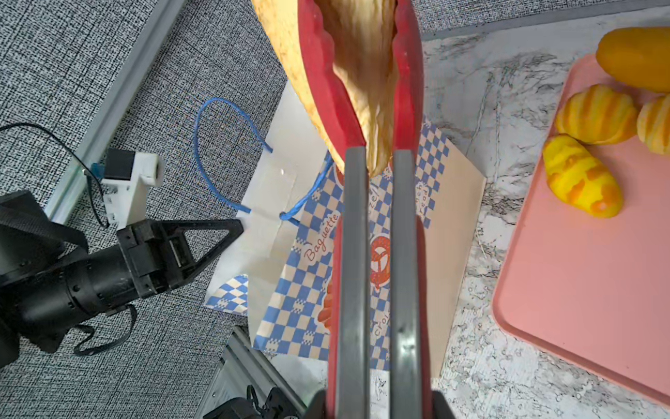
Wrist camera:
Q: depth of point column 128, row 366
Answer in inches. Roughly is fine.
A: Roughly 29 inches.
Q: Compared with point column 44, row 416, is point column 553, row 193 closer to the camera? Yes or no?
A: Yes.
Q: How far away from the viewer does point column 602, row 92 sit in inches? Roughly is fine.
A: Roughly 15 inches.
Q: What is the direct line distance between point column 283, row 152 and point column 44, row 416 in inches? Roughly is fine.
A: Roughly 25 inches.
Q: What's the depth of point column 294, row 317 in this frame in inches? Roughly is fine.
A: Roughly 12 inches.
